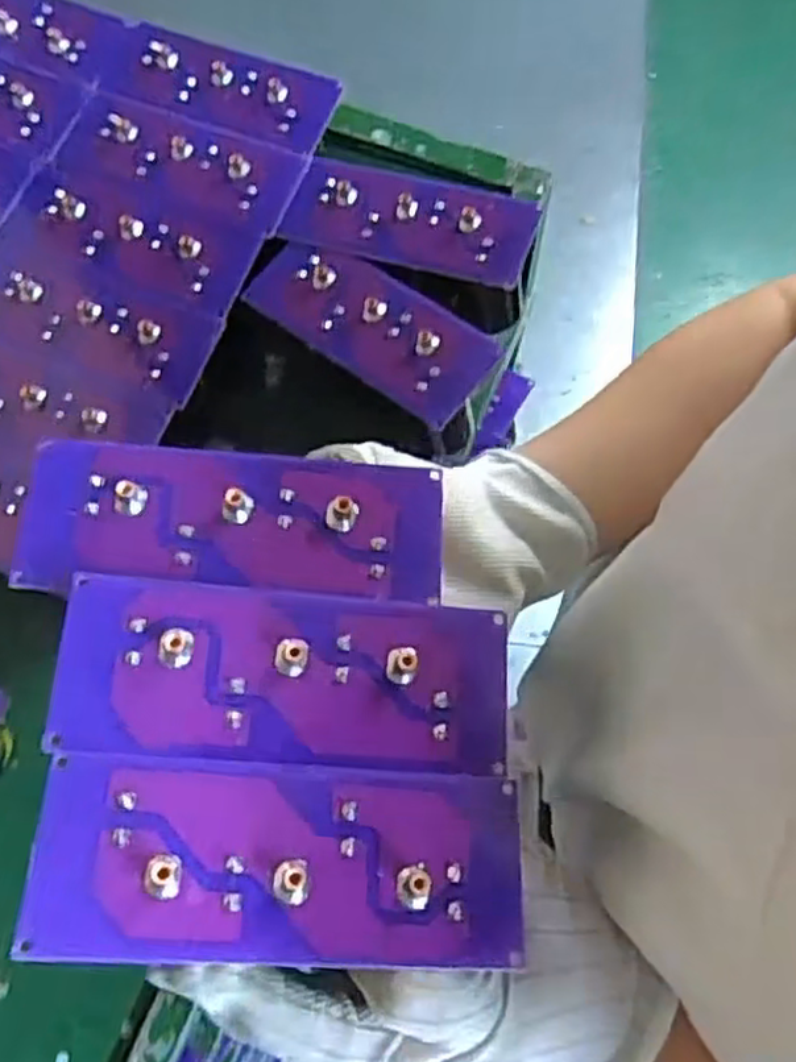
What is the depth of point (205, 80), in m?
0.51
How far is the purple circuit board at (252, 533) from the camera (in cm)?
30.1
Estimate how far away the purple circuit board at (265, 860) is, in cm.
25.7
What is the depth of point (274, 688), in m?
0.28
